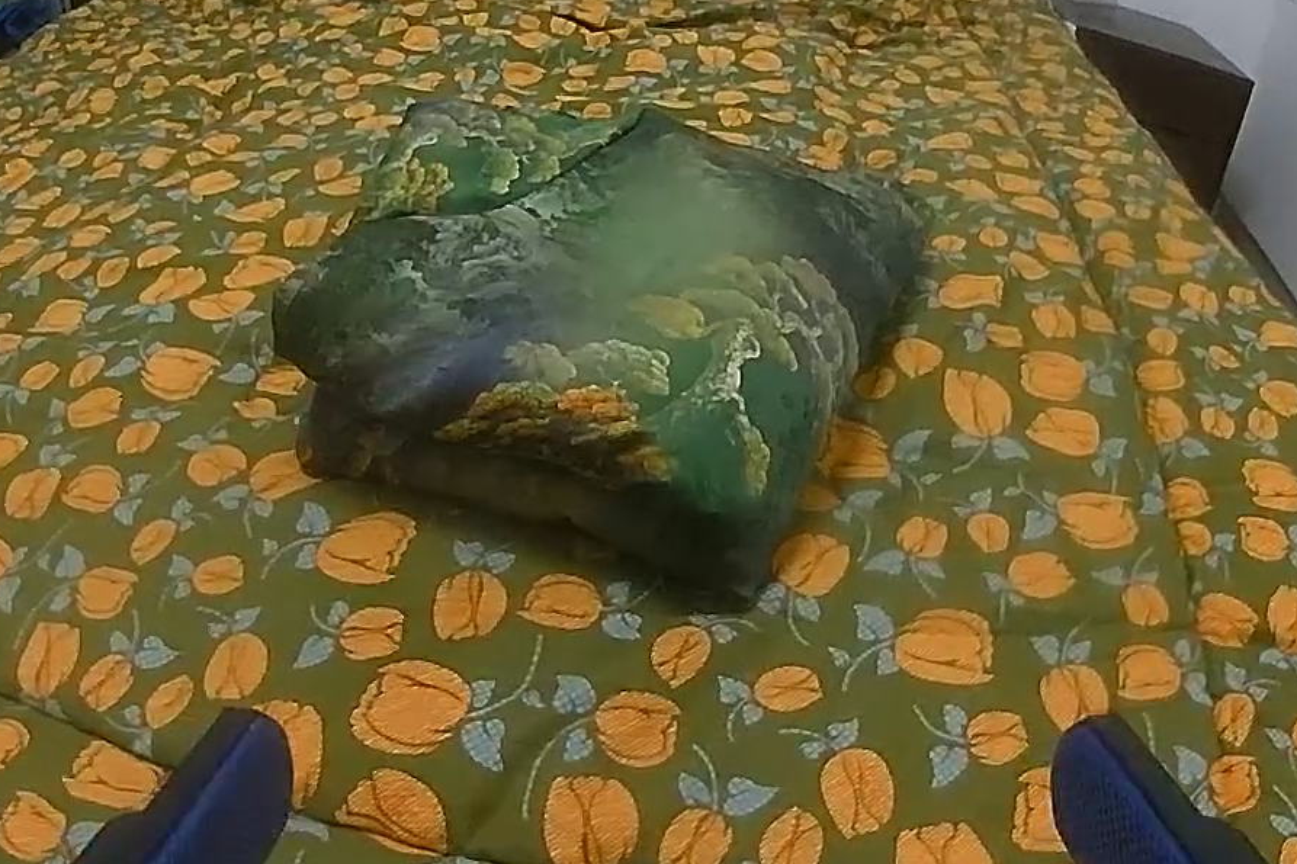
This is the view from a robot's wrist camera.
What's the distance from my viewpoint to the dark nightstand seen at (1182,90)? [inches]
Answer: 55.2 in
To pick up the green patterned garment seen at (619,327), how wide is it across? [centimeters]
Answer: 24.4 cm
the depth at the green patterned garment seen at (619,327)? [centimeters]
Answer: 37.5 cm
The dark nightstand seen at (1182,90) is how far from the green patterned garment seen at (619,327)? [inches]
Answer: 62.2 in
